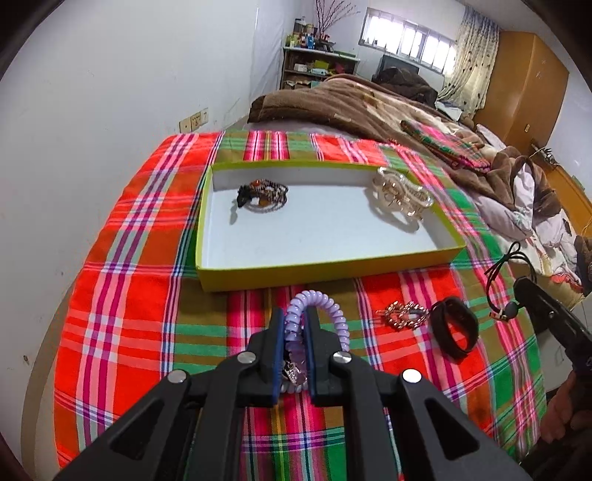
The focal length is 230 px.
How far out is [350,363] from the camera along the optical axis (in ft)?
0.246

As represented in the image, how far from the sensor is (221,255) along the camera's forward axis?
0.200 m

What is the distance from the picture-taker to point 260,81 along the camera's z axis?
4.793 feet

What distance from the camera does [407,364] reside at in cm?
15.7

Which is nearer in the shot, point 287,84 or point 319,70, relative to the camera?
point 319,70

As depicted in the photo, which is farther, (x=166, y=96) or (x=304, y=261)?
(x=166, y=96)

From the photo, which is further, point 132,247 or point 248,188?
point 248,188

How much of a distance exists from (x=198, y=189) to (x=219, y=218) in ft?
0.204

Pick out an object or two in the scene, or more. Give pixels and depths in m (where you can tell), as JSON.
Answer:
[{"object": "bead bracelet", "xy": [263, 196]}, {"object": "yellow-green cardboard tray", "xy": [333, 265], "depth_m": 0.173}, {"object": "plaid cloth", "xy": [130, 296], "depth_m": 0.161}, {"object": "brooch", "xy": [403, 315], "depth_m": 0.185}]

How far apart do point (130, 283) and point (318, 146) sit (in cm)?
33.4

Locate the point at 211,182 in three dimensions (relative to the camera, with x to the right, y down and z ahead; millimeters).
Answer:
(-94, -83, 244)

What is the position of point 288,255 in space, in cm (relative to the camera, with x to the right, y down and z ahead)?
(-0.4, 0.1, 20.9)

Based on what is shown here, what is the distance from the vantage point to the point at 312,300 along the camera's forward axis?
0.129 metres

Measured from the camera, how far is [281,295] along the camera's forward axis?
0.609ft

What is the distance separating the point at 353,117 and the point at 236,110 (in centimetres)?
121.6

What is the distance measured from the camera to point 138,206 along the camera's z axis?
22.9 cm

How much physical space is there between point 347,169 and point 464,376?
280 millimetres

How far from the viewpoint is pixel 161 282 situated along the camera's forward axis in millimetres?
176
